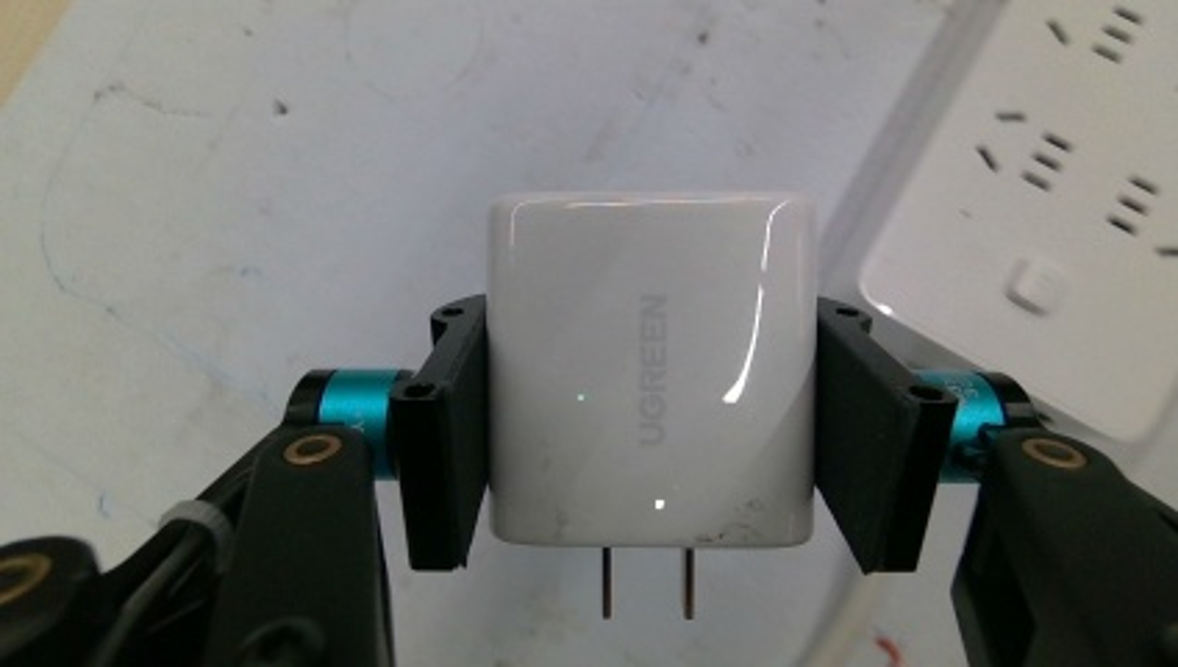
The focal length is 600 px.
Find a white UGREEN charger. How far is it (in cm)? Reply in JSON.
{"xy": [651, 295], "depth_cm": 9.2}
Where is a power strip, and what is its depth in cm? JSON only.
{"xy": [1004, 220], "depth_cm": 16.5}
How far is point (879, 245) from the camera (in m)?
0.17
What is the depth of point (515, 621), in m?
0.19
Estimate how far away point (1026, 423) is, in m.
0.08
